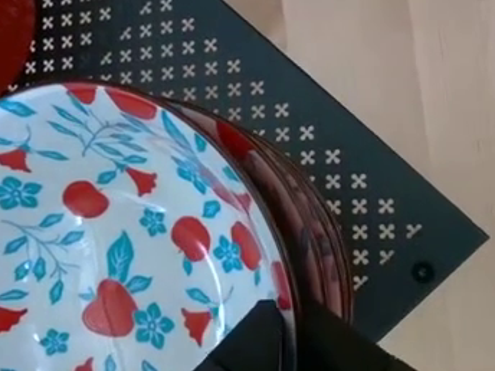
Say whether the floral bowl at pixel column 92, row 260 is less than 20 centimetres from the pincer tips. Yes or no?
Yes.
